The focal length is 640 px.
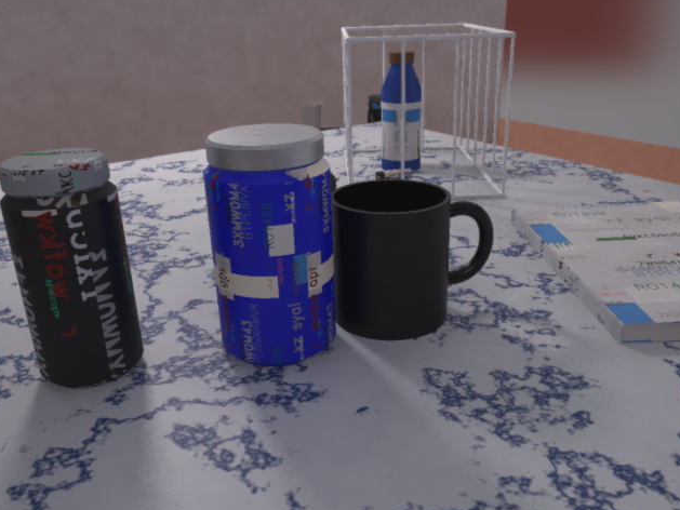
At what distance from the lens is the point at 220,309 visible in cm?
39.3

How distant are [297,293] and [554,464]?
161 millimetres

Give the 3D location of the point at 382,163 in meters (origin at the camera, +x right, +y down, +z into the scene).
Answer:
(0.054, -0.118, 0.831)

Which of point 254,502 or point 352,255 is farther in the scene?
point 352,255

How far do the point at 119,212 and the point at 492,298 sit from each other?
264 mm

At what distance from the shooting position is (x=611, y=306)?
42.0cm

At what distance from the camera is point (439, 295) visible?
0.420m

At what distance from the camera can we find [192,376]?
0.383 meters

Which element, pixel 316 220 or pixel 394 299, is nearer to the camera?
pixel 316 220

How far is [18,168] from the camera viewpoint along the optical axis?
13.02 inches

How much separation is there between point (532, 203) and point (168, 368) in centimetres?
43.6

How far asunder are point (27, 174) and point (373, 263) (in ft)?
0.650

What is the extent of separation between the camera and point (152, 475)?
0.303 meters

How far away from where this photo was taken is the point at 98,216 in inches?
13.57

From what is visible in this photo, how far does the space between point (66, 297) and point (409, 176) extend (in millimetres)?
513

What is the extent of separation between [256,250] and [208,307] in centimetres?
13.1

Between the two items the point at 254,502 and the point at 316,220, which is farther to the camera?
the point at 316,220

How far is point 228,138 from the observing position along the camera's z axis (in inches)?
14.11

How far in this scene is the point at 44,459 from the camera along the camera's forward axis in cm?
31.7

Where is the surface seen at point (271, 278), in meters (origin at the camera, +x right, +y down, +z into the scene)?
(-0.038, 0.013, 0.362)

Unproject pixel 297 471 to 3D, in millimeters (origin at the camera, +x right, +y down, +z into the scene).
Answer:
(-20, 102, 303)

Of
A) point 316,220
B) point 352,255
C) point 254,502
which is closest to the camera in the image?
point 254,502

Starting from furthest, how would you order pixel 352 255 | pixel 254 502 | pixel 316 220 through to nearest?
pixel 352 255, pixel 316 220, pixel 254 502
